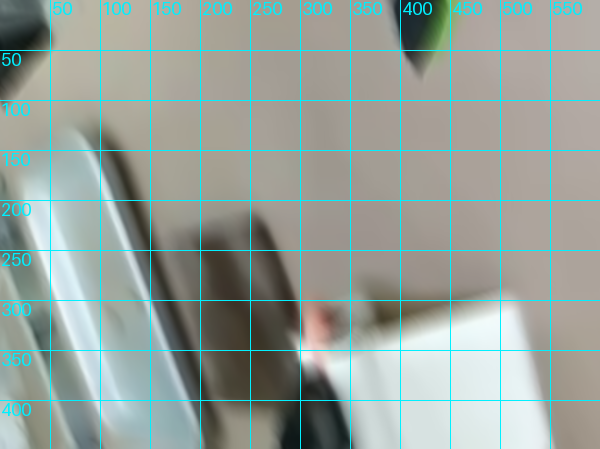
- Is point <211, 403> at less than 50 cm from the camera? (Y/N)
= N
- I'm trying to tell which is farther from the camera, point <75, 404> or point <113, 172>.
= point <75, 404>
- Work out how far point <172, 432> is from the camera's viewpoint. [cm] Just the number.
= 90
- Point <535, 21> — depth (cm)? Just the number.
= 38
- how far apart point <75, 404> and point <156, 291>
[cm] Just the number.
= 141
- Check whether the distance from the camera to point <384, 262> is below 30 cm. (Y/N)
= N
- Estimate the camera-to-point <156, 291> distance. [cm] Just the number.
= 79
